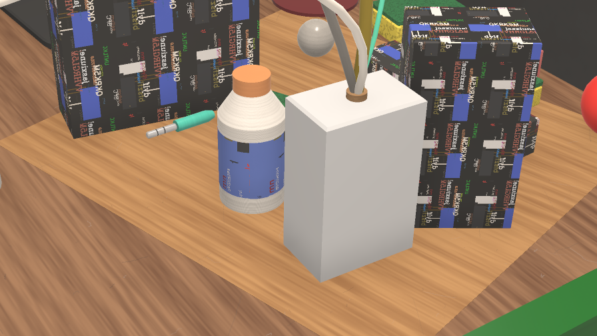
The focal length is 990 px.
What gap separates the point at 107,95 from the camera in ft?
2.910

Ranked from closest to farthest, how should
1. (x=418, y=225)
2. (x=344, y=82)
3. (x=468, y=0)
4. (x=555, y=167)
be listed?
(x=344, y=82) → (x=418, y=225) → (x=555, y=167) → (x=468, y=0)

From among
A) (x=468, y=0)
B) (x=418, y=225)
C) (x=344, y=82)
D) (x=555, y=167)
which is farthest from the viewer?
(x=468, y=0)

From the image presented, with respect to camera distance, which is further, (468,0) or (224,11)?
(468,0)

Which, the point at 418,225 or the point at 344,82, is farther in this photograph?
the point at 418,225

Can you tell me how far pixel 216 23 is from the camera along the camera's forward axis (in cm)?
89.5

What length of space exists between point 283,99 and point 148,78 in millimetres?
124

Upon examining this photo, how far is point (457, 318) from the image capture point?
706 millimetres

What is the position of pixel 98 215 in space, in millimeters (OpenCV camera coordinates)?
(-162, 38, 801)

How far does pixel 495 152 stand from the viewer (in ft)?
2.476

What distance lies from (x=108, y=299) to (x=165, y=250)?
0.068 meters

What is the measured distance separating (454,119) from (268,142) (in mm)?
146

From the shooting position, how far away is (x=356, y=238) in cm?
72.9

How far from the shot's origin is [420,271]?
2.457 feet

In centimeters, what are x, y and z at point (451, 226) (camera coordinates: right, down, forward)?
(12.3, 4.7, 79.3)

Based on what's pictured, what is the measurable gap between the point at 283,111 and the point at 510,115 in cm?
17.6

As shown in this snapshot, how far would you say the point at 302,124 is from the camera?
2.251 ft

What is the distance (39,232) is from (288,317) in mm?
220

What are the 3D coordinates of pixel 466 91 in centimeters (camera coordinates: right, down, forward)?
(12.3, -5.7, 72.5)

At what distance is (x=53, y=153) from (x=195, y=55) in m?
0.155

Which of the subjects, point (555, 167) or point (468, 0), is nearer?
point (555, 167)

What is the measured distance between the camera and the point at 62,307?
708 mm

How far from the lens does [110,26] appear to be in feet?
2.801
